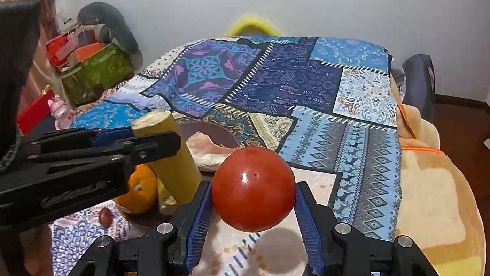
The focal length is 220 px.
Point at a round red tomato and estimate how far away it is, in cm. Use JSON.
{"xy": [253, 185], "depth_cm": 10.2}
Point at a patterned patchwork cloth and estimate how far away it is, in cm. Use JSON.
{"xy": [317, 101], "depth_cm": 38.5}
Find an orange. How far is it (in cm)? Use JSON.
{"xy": [140, 197], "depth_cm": 21.6}
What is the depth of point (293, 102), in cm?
39.8
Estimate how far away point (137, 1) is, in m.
1.145
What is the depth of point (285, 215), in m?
0.109
